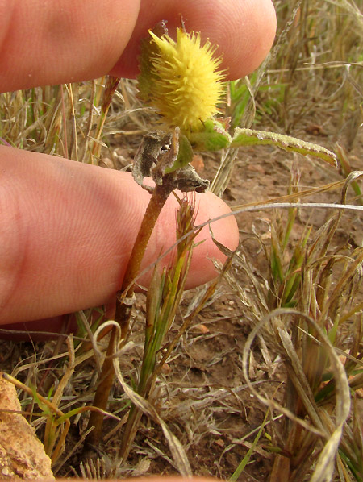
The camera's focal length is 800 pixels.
**How far does the plant stem at 125,307 extend at its longest?**
about 4.7 centimetres

**how wide the cocklebur plant at 173,147 is?**
about 3.0 centimetres

**the yellow spiny bur at 184,80 how wide**
about 1.2 centimetres

**For this image, determine the depth of the plant stem at 125,307.**
about 13.7 centimetres

**How far off is the plant stem at 125,307 from the green leaf at 281,143?**
about 3.9 centimetres

**distance from the cocklebur plant at 173,147 to the yellow spiny bur at 184,80?**
about 1.0 centimetres

**Give an estimate of the overall length of the cocklebur plant at 173,147.**
about 6.4 centimetres

**How wide is the plant stem at 125,307 where the fingers would close on it?**
about 0.2 centimetres

